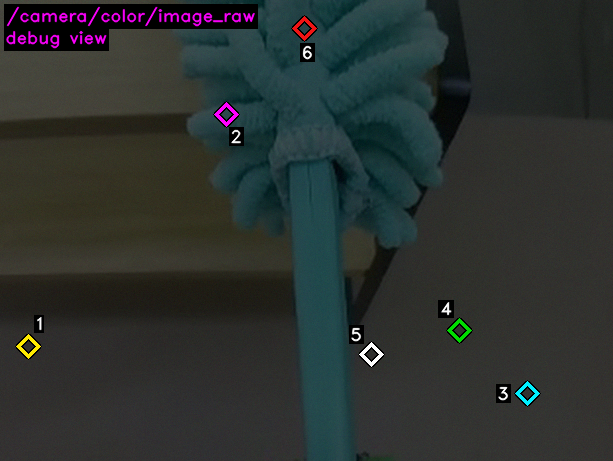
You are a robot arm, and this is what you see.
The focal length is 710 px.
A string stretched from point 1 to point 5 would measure 28 centimeters.
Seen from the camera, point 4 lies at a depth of 57 centimeters.
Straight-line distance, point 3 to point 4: 8 centimeters.
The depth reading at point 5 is 56 centimeters.
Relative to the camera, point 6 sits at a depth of 14 centimeters.
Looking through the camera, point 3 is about 55 centimeters away.
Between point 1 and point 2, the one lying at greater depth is point 1.
